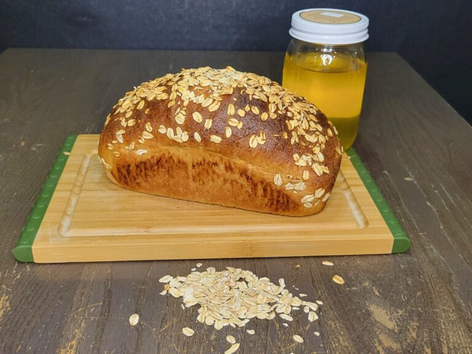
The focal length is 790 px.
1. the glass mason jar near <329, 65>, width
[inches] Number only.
3.2
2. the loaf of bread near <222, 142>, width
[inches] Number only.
4.8
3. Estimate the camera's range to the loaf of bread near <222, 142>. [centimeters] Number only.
69.2
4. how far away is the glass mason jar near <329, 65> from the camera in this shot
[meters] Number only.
0.778
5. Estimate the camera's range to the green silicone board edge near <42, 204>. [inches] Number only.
28.3
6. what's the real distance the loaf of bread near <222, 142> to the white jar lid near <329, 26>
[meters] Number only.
0.163
